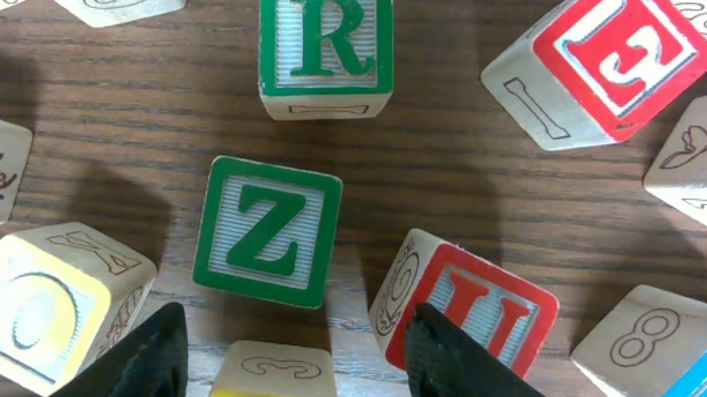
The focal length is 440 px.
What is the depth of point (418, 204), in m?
0.125
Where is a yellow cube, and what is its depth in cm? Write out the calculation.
Position in the image: (65, 281)
Endpoints: (15, 380), (94, 229)
Span in pixels = √((94 - 15)² + (380 - 229)²) = 170 px
Physical span ≈ 4.0 cm
Distance = focal length × physical span / span in pixels = 440 × 4.0 / 170 = 10.4 cm
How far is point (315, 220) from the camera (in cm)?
9.6
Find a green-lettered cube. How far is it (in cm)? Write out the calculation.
Position in the image: (272, 203)
Endpoints: (201, 220), (333, 244)
Span in pixels = √((333 - 201)² + (244 - 220)²) = 134 px
Physical span ≈ 2.9 cm
Distance = focal length × physical span / span in pixels = 440 × 2.9 / 134 = 9.5 cm
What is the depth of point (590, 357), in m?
0.117
